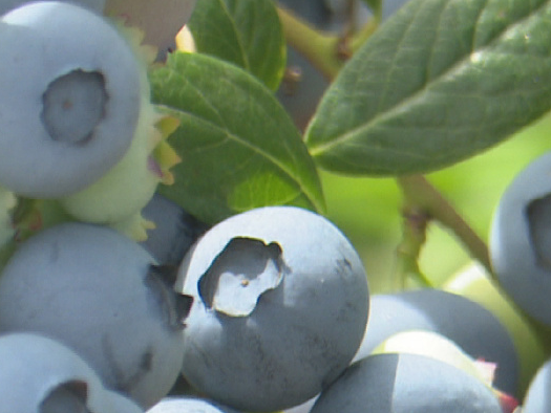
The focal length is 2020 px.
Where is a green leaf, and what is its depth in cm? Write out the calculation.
Location: (231, 140)
Endpoints: (166, 62), (316, 210)
Size in pixels = sqrt((316 - 166)^2 + (210 - 62)^2) = 211 px
Actual size ≈ 1.7 cm
Depth = focal length * actual size / size in pixels = 2020 * 1.7 / 211 = 16.3 cm
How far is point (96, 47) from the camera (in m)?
0.123
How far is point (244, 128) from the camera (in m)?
0.167
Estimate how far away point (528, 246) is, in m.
0.173
